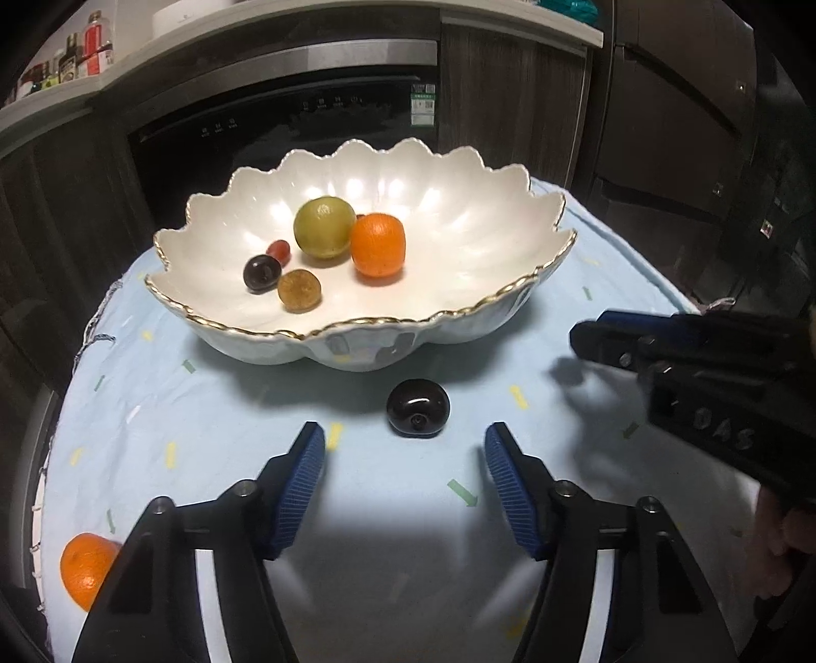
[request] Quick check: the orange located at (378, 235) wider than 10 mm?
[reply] yep
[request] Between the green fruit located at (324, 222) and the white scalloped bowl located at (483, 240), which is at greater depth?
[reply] the white scalloped bowl
